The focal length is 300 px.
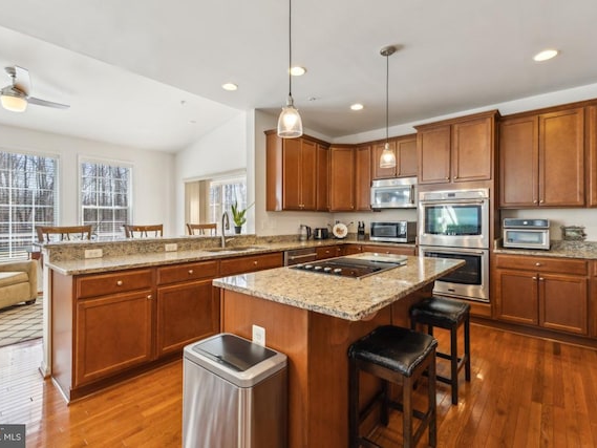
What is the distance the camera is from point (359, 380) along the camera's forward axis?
1.67m

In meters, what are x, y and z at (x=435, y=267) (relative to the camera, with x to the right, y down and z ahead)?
(0.99, 0.31, 2.22)

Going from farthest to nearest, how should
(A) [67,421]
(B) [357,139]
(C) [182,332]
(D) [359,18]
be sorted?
1. (B) [357,139]
2. (C) [182,332]
3. (D) [359,18]
4. (A) [67,421]

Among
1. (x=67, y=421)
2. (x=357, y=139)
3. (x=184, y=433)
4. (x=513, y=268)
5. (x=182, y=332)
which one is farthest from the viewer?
(x=357, y=139)

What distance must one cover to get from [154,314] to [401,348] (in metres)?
1.90

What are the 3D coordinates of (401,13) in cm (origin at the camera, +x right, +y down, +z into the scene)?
(71, -146, 211)

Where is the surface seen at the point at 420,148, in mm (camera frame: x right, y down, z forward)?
(1580, -986, 3995)

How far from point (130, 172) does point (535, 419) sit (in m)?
6.76

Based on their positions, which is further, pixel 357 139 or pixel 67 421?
pixel 357 139

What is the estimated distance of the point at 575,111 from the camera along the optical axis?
3205mm

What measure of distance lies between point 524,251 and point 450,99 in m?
1.93

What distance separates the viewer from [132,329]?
228 centimetres

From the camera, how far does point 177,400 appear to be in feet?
6.78

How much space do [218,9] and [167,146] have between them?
15.5ft

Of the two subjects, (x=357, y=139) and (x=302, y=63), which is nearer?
(x=302, y=63)

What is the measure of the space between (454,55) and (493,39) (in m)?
0.29

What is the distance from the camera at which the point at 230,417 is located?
1217 millimetres

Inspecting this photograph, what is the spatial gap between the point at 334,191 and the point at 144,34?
324 centimetres

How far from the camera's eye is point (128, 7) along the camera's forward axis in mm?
1985

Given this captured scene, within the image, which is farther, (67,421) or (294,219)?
(294,219)

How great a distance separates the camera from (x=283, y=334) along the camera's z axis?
141 centimetres

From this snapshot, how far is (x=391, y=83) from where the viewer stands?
325 centimetres

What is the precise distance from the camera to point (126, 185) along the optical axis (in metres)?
5.99
